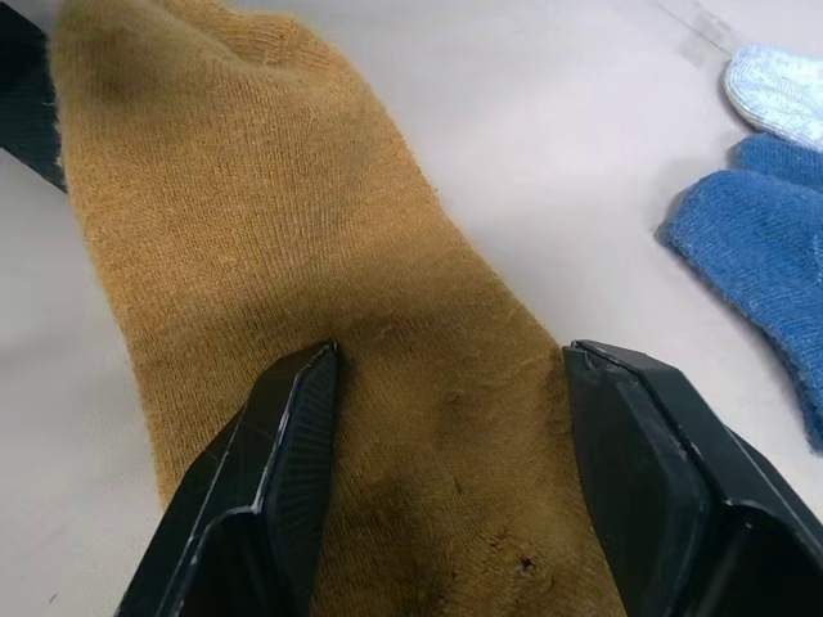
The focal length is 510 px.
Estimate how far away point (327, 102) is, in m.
0.112
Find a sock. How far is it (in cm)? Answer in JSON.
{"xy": [261, 217], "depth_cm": 10.2}
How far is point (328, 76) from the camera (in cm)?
12.0
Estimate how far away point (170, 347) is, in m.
0.093
